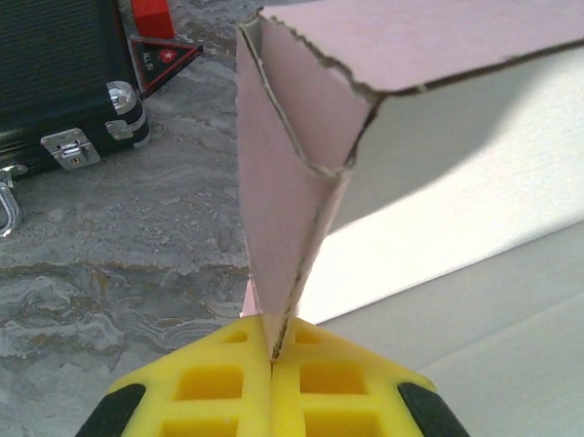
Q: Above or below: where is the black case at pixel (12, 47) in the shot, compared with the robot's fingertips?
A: Above.
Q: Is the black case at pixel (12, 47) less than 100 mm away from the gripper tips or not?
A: No.
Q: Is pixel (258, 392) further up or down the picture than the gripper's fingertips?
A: Down.
